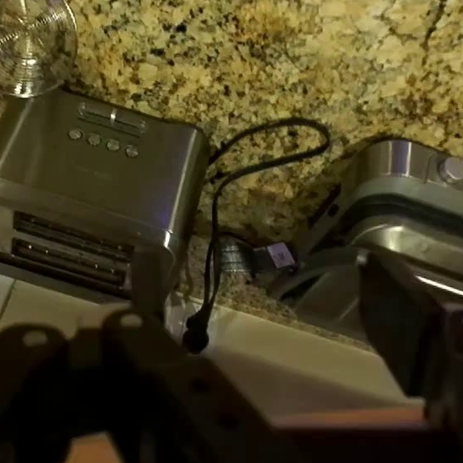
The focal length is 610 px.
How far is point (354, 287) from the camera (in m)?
0.745
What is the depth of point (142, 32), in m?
0.703
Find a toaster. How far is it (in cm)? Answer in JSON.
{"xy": [87, 178], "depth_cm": 69.3}
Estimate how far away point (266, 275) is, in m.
0.902
